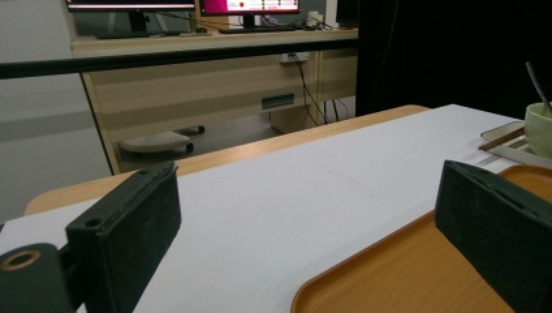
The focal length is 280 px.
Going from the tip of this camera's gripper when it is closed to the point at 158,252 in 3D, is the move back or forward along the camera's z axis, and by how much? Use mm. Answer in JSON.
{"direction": "back", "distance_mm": 34}

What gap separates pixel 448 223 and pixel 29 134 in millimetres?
1400

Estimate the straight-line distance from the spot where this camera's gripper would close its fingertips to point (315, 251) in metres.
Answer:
0.16

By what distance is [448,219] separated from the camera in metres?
0.09

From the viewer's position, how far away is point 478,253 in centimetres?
7.8

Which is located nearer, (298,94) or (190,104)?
(190,104)

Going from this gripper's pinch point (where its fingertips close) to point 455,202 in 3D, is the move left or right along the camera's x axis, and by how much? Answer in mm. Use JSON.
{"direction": "right", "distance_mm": 46}

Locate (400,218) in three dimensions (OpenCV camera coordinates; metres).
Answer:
(0.126, 0.063, 0.288)

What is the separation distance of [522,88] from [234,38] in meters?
1.14

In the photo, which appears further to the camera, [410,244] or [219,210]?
[219,210]

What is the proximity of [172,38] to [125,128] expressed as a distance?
0.45 m

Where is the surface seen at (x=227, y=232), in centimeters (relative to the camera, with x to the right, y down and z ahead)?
(-4.8, 7.4, 27.5)

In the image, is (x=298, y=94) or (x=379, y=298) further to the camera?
(x=298, y=94)

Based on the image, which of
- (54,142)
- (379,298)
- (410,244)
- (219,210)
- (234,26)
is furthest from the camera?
(234,26)

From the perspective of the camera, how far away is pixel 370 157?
416mm

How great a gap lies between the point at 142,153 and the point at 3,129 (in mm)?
823

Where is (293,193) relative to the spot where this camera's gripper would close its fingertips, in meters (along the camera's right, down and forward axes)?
(0.010, 0.037, 0.220)

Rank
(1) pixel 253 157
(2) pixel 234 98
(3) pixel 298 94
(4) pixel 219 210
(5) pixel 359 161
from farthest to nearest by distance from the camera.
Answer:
(3) pixel 298 94 > (2) pixel 234 98 > (1) pixel 253 157 > (5) pixel 359 161 > (4) pixel 219 210

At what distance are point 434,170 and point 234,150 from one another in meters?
0.30

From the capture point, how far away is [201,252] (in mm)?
252

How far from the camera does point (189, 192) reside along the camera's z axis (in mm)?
341

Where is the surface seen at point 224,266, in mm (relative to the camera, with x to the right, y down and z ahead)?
(-44, 93, 237)

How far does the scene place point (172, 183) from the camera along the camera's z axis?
0.09m

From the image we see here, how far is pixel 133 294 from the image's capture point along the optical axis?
67mm

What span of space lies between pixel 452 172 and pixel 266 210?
234 millimetres

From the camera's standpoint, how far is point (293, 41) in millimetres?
1267

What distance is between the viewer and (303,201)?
31.9cm
